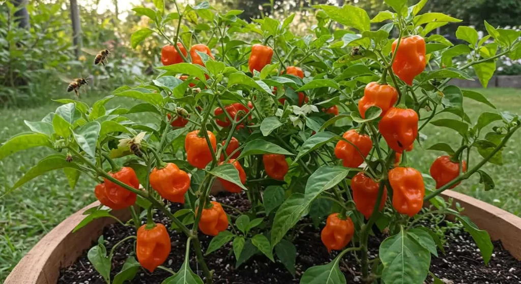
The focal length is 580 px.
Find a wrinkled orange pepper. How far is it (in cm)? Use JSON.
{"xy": [407, 190], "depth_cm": 53.7}
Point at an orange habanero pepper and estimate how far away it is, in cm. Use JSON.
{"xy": [409, 58], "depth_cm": 51.4}
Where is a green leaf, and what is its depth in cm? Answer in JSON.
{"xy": [305, 201], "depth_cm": 52.8}
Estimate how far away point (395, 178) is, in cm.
54.4
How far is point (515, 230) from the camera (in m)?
0.785
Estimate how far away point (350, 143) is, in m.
0.562
